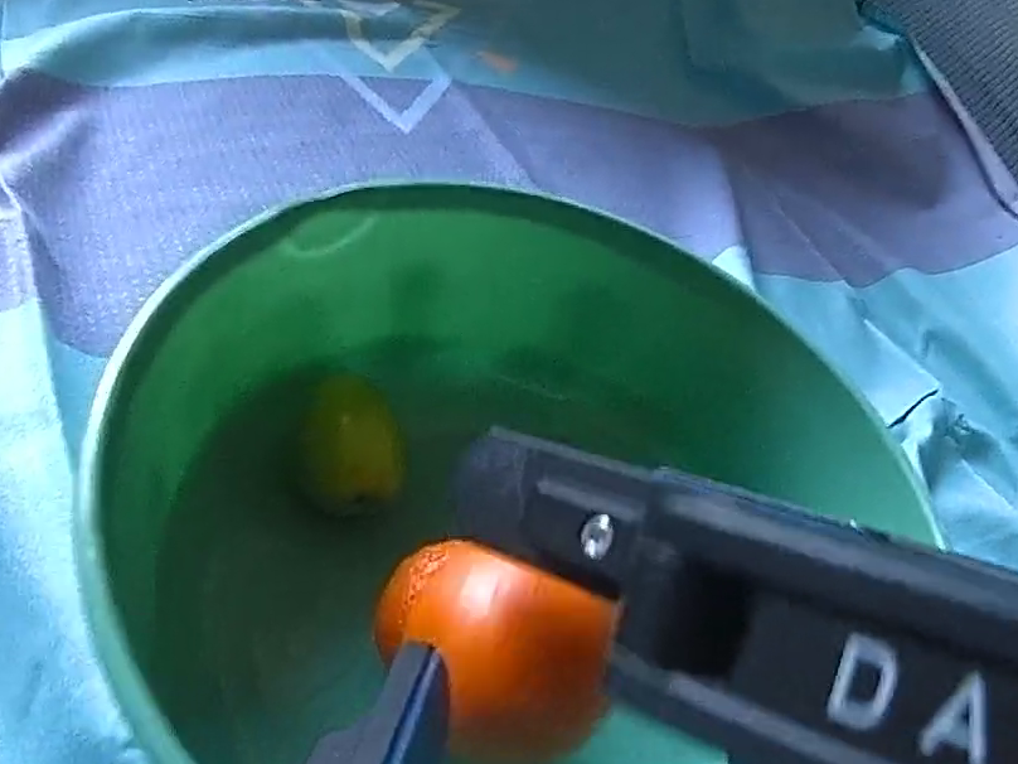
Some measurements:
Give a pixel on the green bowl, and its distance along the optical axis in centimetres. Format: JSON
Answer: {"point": [188, 454], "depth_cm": 17.2}
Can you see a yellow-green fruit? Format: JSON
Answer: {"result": true}
